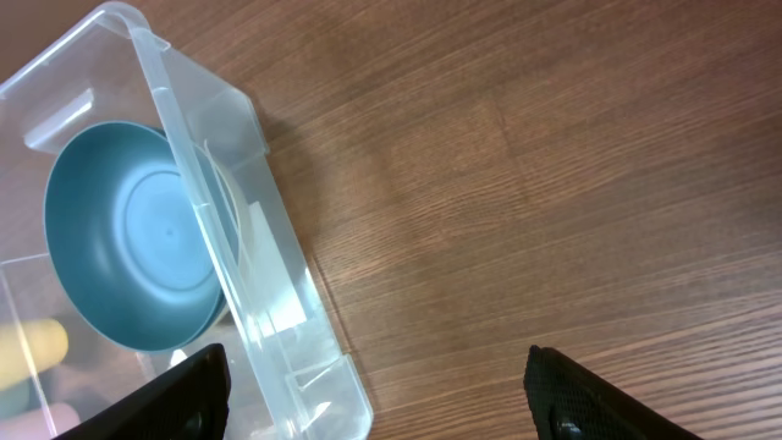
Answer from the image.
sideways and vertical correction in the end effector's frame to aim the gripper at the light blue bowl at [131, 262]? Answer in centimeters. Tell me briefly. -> You'd move 26 cm to the left and 13 cm down.
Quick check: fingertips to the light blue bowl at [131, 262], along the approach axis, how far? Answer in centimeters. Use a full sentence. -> The axial distance from the jaws to the light blue bowl at [131, 262] is 27 cm.
